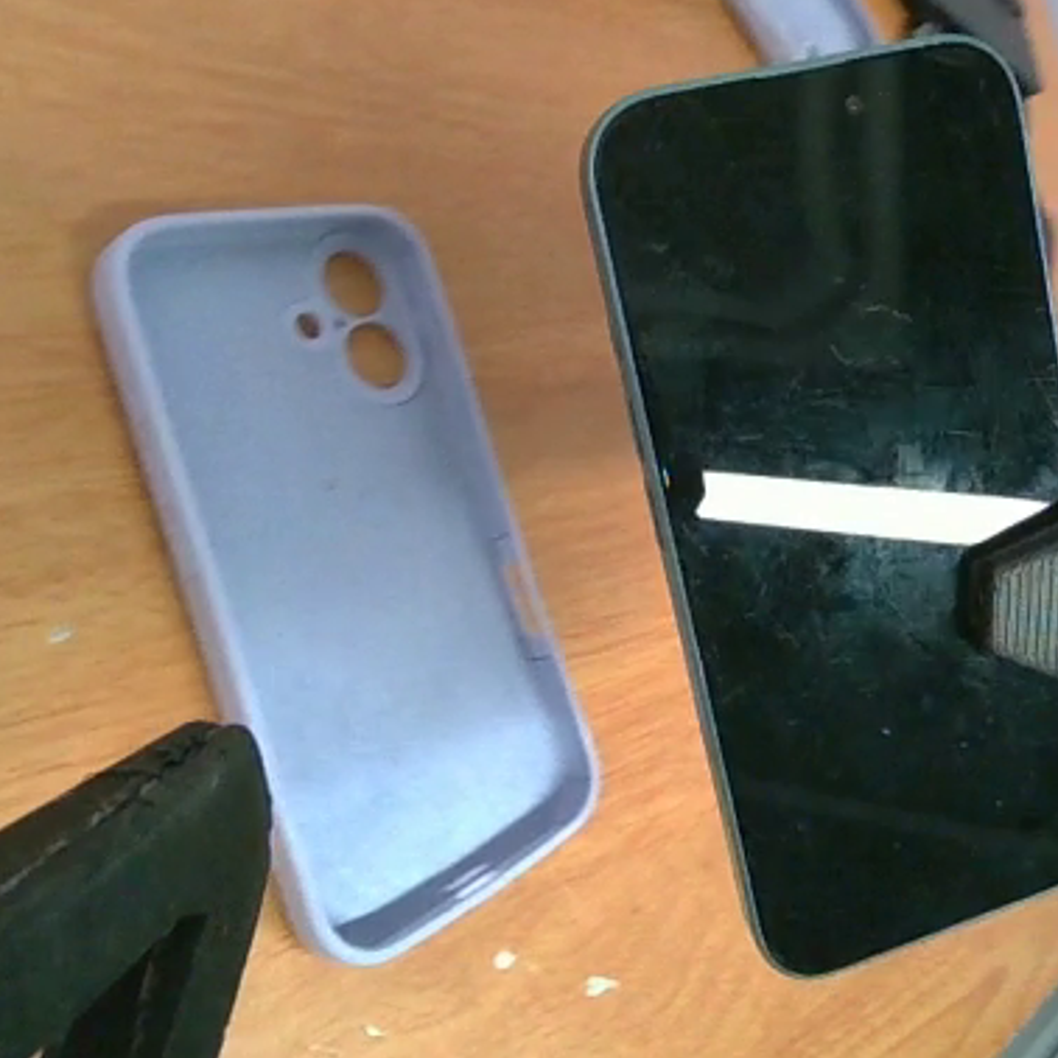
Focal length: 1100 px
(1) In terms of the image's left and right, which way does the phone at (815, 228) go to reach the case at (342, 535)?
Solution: left
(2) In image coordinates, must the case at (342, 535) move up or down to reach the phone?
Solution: up
